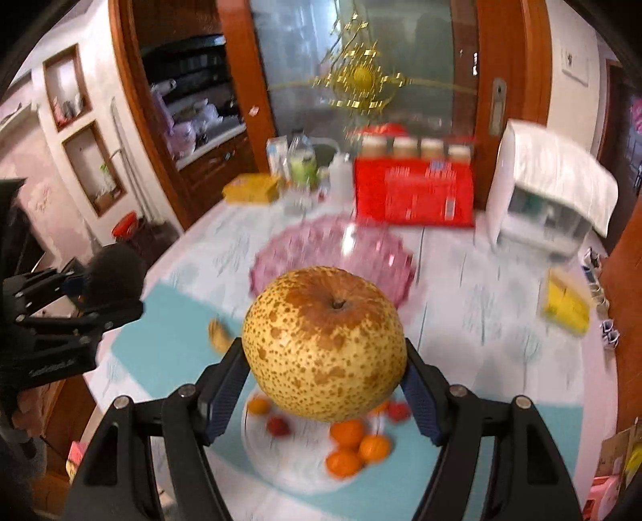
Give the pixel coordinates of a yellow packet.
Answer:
(566, 304)

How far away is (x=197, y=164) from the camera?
130.1 cm

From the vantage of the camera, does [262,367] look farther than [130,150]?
No

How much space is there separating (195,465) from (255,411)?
29.7cm

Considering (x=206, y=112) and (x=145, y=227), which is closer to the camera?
(x=145, y=227)

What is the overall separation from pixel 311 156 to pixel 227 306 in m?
0.453

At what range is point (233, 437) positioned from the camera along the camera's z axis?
28.7cm

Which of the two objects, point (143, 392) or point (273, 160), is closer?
point (143, 392)

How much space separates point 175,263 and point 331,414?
632 millimetres

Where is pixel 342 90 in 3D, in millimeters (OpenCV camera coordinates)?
(54, -504, 525)

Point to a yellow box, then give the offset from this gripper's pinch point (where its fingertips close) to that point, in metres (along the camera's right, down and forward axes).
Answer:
[252, 188], offset (-0.207, -0.297, 0.546)

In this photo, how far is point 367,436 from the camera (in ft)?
0.844

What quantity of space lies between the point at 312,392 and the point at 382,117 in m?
0.679

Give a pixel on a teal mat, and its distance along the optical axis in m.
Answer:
(168, 341), 0.408 m

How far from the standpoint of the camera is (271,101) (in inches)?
24.23

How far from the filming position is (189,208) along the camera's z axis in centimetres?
129.0

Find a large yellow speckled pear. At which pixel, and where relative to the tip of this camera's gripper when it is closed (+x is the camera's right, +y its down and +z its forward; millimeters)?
[325,341], offset (0, -16, -55)

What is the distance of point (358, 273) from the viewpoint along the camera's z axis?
463mm

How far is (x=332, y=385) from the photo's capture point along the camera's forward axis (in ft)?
0.235

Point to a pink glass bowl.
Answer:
(304, 244)

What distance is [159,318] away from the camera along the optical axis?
1.470 ft

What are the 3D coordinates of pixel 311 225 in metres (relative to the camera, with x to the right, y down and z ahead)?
(-0.020, -0.102, 0.492)

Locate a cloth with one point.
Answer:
[550, 192]
